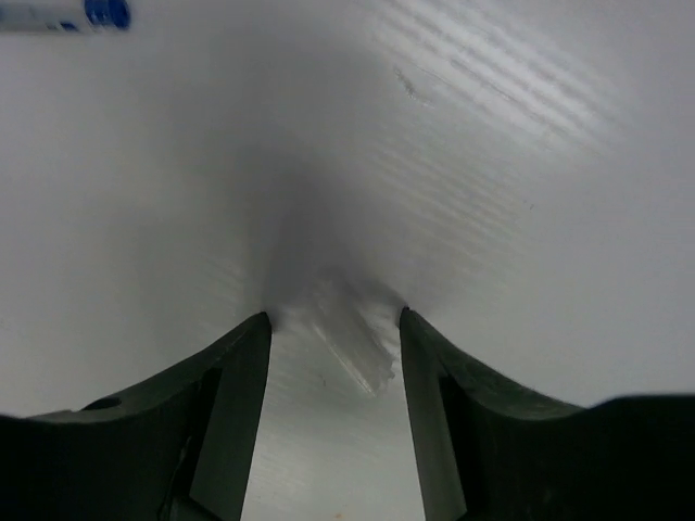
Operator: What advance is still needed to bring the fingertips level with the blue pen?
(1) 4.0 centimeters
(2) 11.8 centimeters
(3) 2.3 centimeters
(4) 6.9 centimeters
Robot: 1
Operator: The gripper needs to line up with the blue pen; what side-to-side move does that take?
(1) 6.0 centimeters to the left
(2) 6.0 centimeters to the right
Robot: 1
